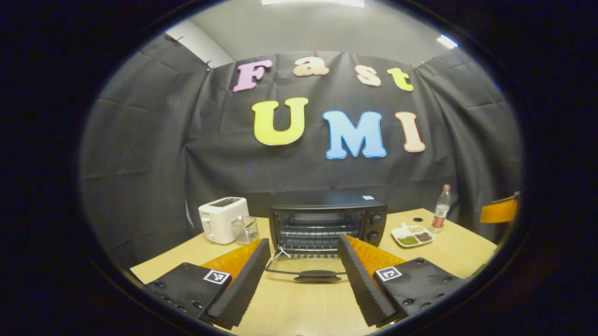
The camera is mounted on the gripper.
Input: What is the depth separation between the white toaster at (223, 218) and the black electric oven at (327, 224), the farther of the two?
(A) 9.4 cm
(B) 19.6 cm
Output: A
Input: Looking at this photo, what's the depth of pixel (228, 67)?
(A) 63.2 cm
(B) 89.3 cm
Output: B
Input: Along the viewing direction, how far away is pixel (255, 197)?
(A) 178.1 cm
(B) 38.5 cm
(C) 383.4 cm
(D) 82.8 cm
Output: D
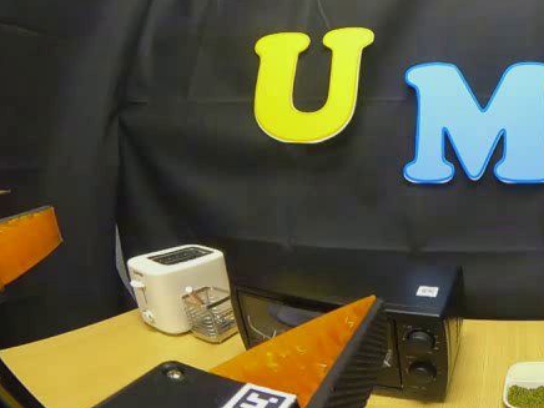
Input: What is the depth separation between the black box-shaped electric oven at (413, 333) and the white toaster at (177, 283), the farther of the two?
(A) 15.9 cm
(B) 30.1 cm
Output: B
Input: Looking at this photo, what's the depth of pixel (286, 406)?
(A) 4.0 cm
(B) 18.5 cm
(C) 1.9 cm
(D) 8.6 cm
Output: D
Input: Along the viewing direction, how far away is pixel (542, 15)?
(A) 62.1 cm
(B) 243.8 cm
(C) 123.1 cm
Output: A
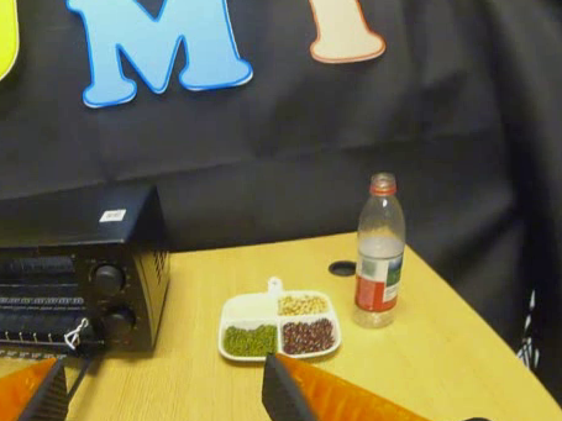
Input: Looking at this photo, what's the depth of pixel (152, 311)?
(A) 45.7 cm
(B) 70.9 cm
(C) 110.1 cm
Output: A
Input: Along the viewing direction, how far away is pixel (388, 291)?
(A) 49.2 cm
(B) 16.7 cm
(C) 28.7 cm
(D) 9.8 cm
Output: A
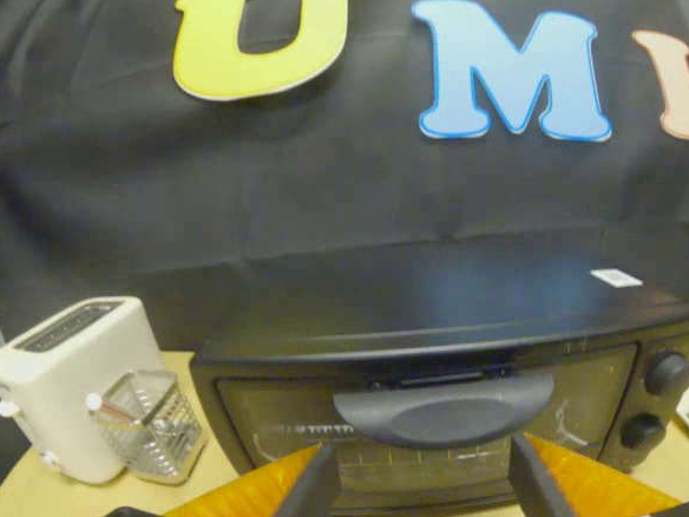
Input: Looking at this photo, what's the depth of pixel (552, 172)?
(A) 83.4 cm
(B) 55.4 cm
Output: B
Input: Along the viewing direction, how far away is pixel (125, 275)?
(A) 25.4 cm
(B) 39.3 cm
(C) 94.3 cm
(D) 60.9 cm
Output: D
